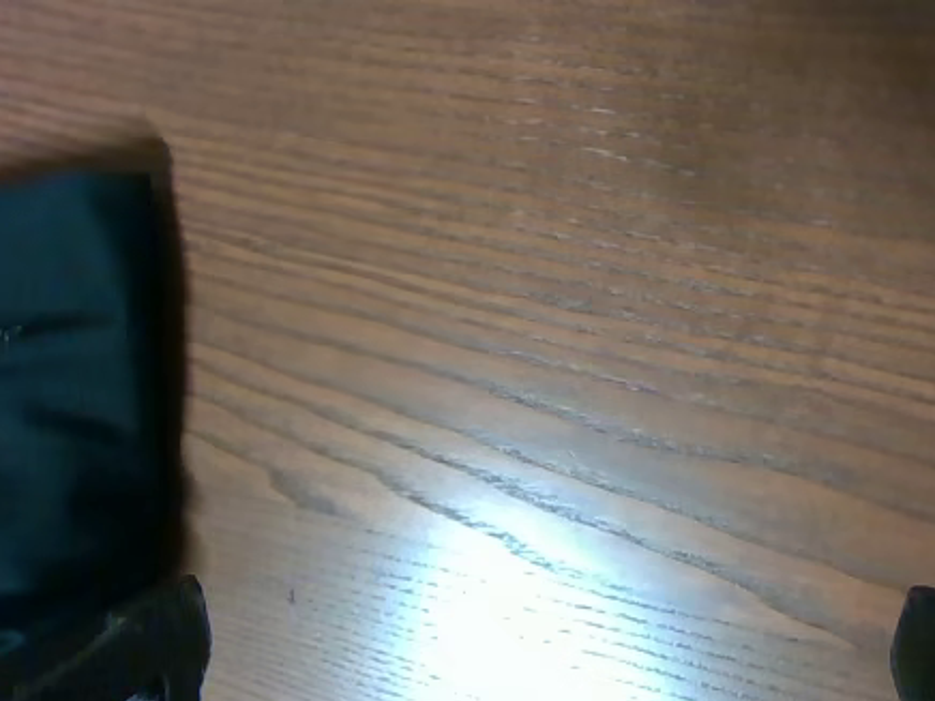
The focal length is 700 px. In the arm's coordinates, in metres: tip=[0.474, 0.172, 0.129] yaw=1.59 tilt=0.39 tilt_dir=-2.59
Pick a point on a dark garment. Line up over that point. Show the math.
Dark garment: pixel (26, 470)
Going straight down, the gripper lands at: (637, 449)
Error right in the picture ≈ -0.228 m
Error up in the picture ≈ -0.015 m
Picture right, in the arm's axes = (cos(yaw), sin(yaw)) = (cos(1.59), sin(1.59)) = (-0.019, 1.000)
Picture up, in the arm's axes = (-sin(yaw), cos(yaw)) = (-1.000, -0.019)
Move = error right × picture right + error up × picture up = -0.228 × (-0.019, 1.000) + (-0.015) × (-1.000, -0.019) = (0.019, -0.228) m
Goal = tip + move = (0.474, 0.172) + (0.019, -0.228) = (0.493, -0.056) m
Length of the move = √(0.019² + (-0.228)²) = 0.229 m
Lined up already (within 0.02 m)? 0.229 ≥ 0.02, so no
